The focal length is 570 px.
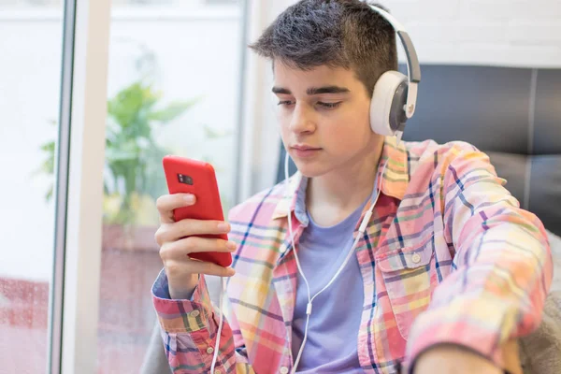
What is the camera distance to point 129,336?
1663 millimetres

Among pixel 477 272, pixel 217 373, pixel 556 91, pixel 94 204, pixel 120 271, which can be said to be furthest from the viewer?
pixel 120 271

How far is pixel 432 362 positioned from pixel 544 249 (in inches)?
10.5

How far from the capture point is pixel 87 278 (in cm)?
119

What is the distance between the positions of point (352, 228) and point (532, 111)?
2.04 ft

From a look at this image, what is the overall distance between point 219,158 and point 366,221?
116 centimetres

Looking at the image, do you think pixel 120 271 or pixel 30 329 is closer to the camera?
pixel 30 329

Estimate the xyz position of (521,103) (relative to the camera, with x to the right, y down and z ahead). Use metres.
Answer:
(0.60, -0.21, 1.41)

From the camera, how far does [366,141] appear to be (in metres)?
1.11

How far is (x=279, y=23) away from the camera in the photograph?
3.63 ft

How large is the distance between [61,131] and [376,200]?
66 centimetres

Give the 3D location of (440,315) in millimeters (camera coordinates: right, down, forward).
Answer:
(154, 124, 545)

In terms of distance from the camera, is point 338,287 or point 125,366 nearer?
point 338,287

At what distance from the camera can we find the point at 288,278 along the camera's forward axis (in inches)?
44.0

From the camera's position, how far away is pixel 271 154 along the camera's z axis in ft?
6.93

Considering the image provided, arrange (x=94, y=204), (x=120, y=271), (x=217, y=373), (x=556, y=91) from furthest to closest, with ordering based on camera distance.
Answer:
1. (x=120, y=271)
2. (x=556, y=91)
3. (x=94, y=204)
4. (x=217, y=373)

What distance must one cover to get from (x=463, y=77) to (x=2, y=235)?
1.14 meters

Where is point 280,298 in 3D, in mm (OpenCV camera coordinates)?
(-1, 217, 1103)

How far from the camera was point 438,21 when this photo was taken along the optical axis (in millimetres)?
1759

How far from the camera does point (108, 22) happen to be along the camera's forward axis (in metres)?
1.19

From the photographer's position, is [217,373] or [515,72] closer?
[217,373]

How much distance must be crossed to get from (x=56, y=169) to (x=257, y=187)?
108cm

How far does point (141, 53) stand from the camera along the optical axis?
1.69 meters
